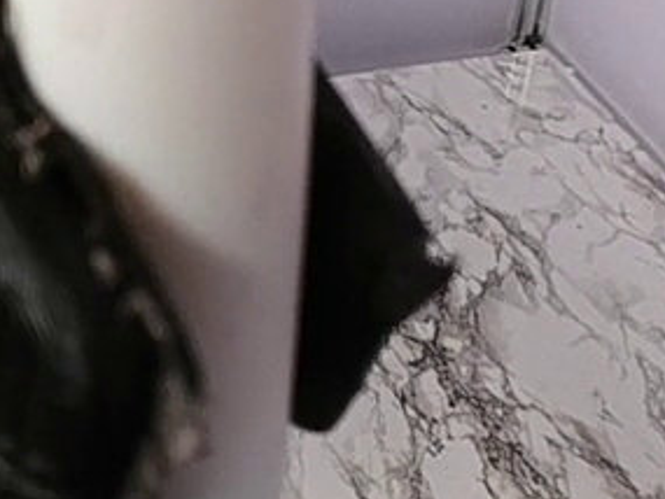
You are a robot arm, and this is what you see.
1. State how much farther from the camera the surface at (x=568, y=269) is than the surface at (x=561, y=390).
3.5 inches
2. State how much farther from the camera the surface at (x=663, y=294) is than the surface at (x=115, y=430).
23.7 inches
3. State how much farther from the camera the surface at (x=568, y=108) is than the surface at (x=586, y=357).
9.2 inches
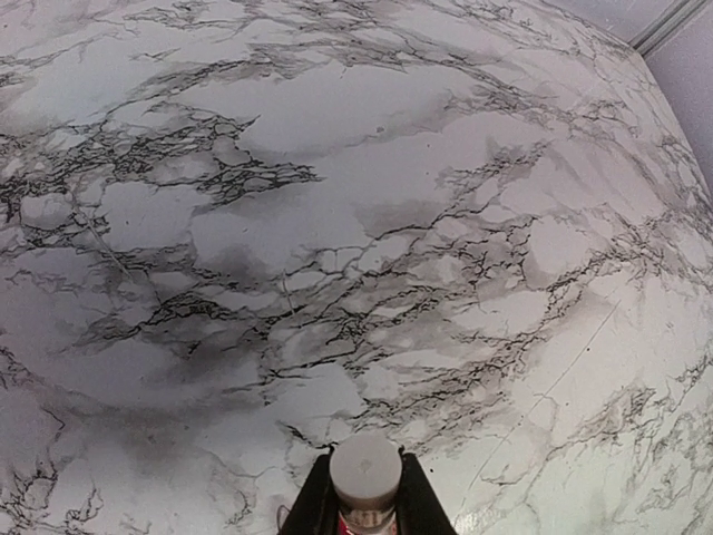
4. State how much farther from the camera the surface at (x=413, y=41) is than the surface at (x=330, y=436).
3.8 inches
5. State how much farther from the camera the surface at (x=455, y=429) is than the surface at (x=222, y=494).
1.5 inches
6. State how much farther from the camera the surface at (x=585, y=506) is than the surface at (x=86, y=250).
1.3 inches
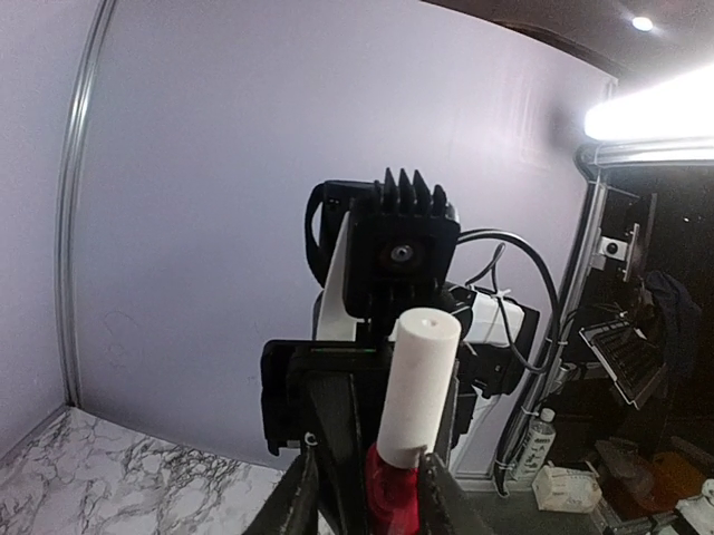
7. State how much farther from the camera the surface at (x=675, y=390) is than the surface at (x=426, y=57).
24.6 inches
